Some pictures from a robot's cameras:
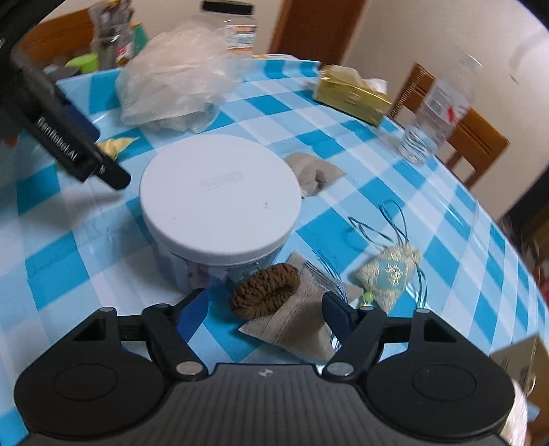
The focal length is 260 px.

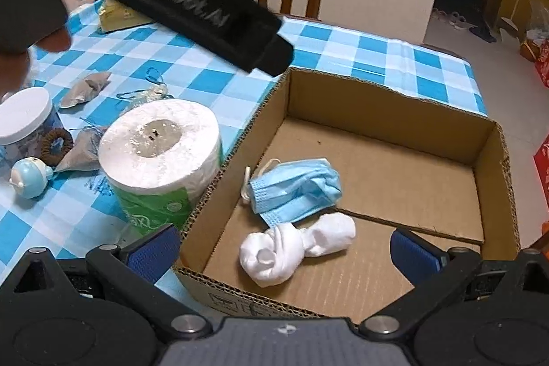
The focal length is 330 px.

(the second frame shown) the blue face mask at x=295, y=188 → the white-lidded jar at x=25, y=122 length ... 31.4 cm.
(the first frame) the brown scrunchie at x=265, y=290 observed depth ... 15.1 cm.
